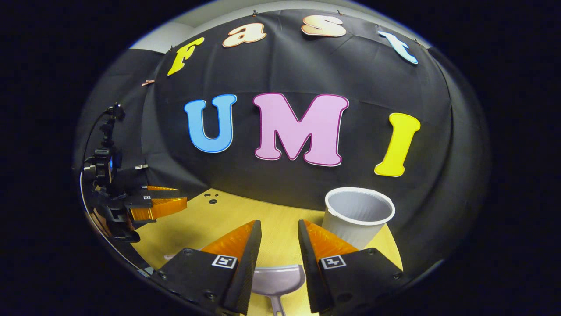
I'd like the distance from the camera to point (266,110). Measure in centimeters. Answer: 51.0 centimeters, roughly.
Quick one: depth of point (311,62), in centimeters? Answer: Somewhere near 38.1 centimeters.
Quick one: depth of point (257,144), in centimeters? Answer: Depth: 59.3 centimeters.
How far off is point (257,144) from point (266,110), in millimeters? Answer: I'd say 170 millimeters.
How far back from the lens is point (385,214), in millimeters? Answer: It's roughly 338 millimeters from the lens.
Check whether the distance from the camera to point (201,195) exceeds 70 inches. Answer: no
